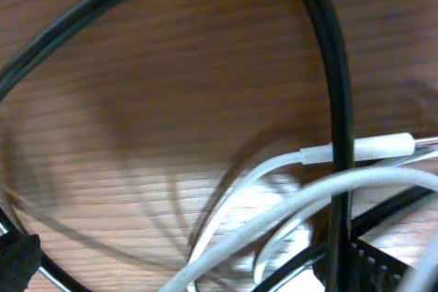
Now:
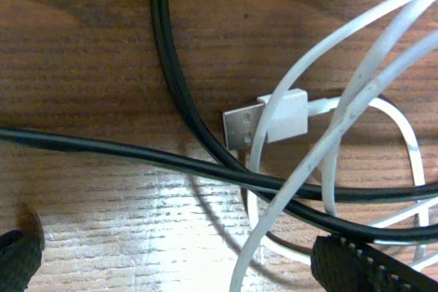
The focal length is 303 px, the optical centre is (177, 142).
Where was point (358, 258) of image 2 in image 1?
on the gripper
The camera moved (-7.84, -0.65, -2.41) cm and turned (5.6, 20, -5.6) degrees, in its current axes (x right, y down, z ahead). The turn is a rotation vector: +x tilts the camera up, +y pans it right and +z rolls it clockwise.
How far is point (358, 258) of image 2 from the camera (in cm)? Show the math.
In image 1: it moves with the camera, so can't triangulate
Depth ≈ 7.5 cm
